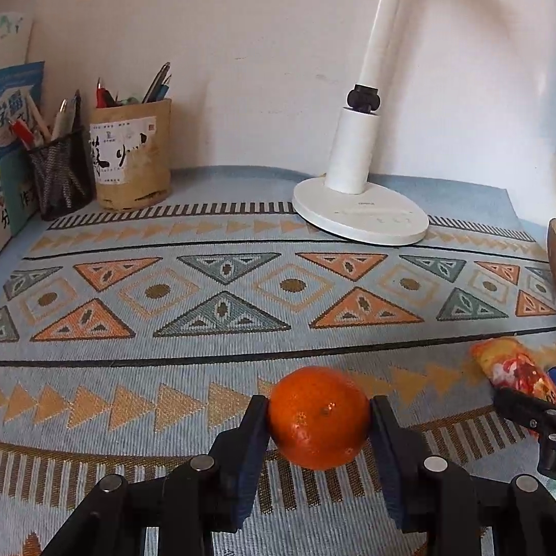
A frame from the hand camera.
Input: Of the white lamp and the orange at [319, 418], is the orange at [319, 418] the one that isn't nearer the camera? Answer in JSON.
Output: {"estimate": "no"}
Input: If this image were a map with north pointing down, which of the orange at [319, 418] or the white lamp would lie further north? Answer in JSON.
Output: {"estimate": "the orange"}
Input: If the photo is rotated 90 degrees clockwise, which ends up farther right: the white lamp or the orange at [319, 418]? Answer in JSON.
Output: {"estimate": "the white lamp"}
